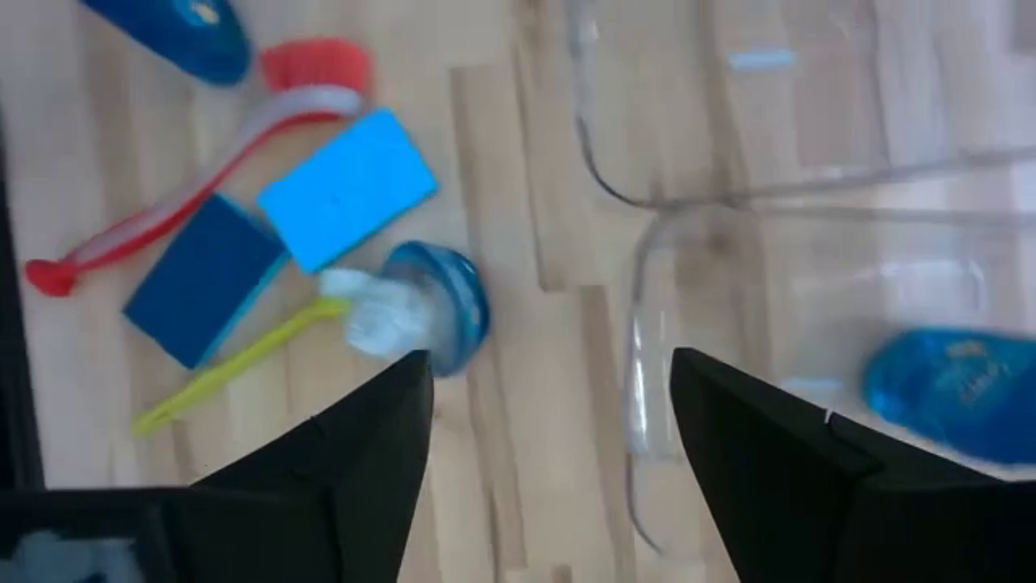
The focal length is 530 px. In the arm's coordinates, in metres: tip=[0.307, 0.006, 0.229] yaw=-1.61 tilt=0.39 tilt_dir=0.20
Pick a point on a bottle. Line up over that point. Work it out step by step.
Bottle: pixel (949, 376)
Spot straight below the gripper: (568, 326)
Offset right in the picture ≈ 0.203 m
Offset up in the picture ≈ -0.024 m
Picture right, in the arm's axes = (cos(yaw), sin(yaw)) = (cos(-1.61), sin(-1.61)) = (-0.039, -0.999)
Picture up, in the arm's axes = (-sin(yaw), cos(yaw)) = (0.999, -0.039)
Move = offset right · picture right + offset up · picture up = 0.203 · (-0.039, -0.999) + (-0.024) · (0.999, -0.039) = (-0.032, -0.202) m
Goal = tip + move = (0.307, 0.006) + (-0.032, -0.202) = (0.275, -0.196) m
Distance to move = √((-0.032)² + (-0.202)²) = 0.205 m
Lined up already (within 0.02 m)? 0.205 ≥ 0.02, so no
